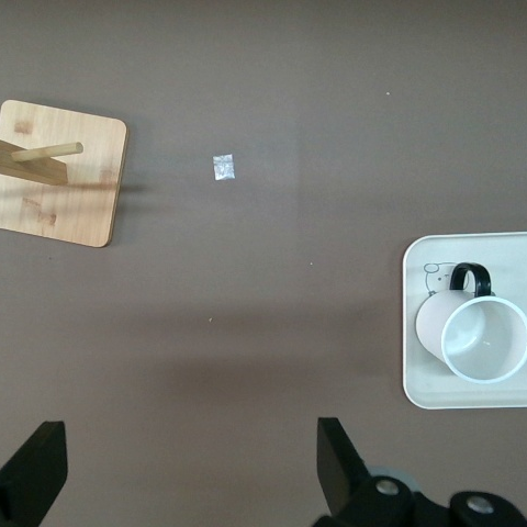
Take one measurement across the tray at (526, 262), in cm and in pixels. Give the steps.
Actual span ≈ 21.9 cm
Edges: (485, 234), (485, 406)
Span in the image = 406 − 234 = 172 px
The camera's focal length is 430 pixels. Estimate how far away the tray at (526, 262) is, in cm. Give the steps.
Depth = focal length × actual span / span in the image = 430 × 21.9 / 172 = 54.8 cm
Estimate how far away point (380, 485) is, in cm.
10.6
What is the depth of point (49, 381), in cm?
56.2
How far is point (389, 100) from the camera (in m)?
0.514
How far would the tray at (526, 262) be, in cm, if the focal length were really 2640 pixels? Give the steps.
Depth = focal length × actual span / span in the image = 2640 × 21.9 / 172 = 336.1 cm
